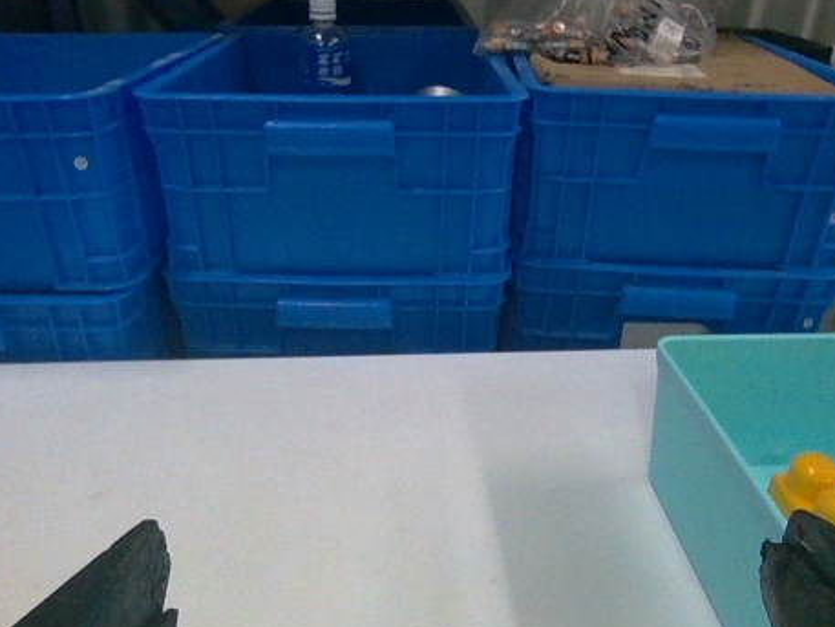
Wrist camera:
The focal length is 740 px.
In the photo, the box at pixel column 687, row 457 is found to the right of the gripper.
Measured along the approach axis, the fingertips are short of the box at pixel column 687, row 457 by 256 mm.
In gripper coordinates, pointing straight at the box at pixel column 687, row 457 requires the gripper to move down.
